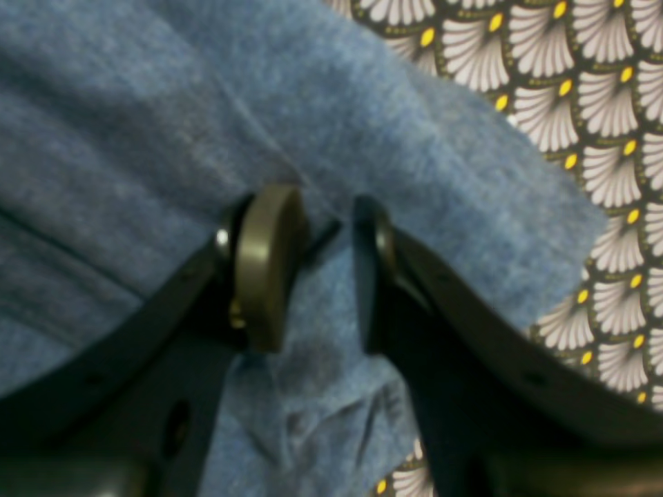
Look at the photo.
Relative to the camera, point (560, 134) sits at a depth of 15.1 centimeters.
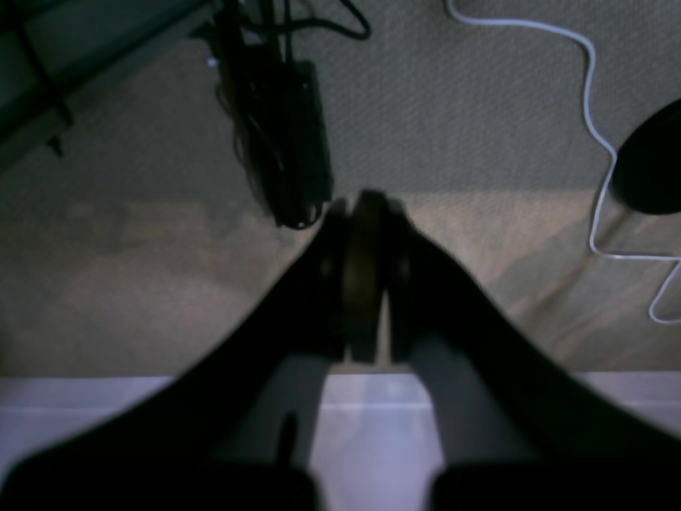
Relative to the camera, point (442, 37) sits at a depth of 22.8 centimeters.
